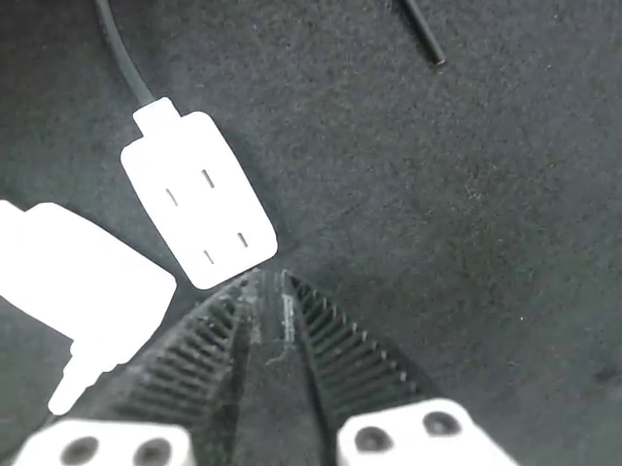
Question: Of the point at 227,250 and the point at 616,193, which is a longer way from the camera?
Answer: point at 616,193

Question: Note to self: check how much farther the point at 549,408 is from the camera than the point at 494,98. Use cm. Roughly is fine. Digits only.
Answer: 4

Question: Please report the distance between the lens and the point at 429,268. Use cm. Roughly is fine. Digits only.
Answer: 17

Question: Length of the straight line joining the point at 579,19 and the point at 549,408? Use cm. Roughly is fine. Digits only.
Answer: 16

Question: what is distance of the point at 579,19 to the camera
Use cm. Roughly is fine. Digits only.
Answer: 16

Question: Determine the distance from the point at 153,244 to the point at 227,250. Use cm. Roughly is fine. Digits only.
Answer: 3

Question: How far away does the point at 153,244 sit from the point where this was shot? Use cm. Roughly is fine. Digits only.
Answer: 15

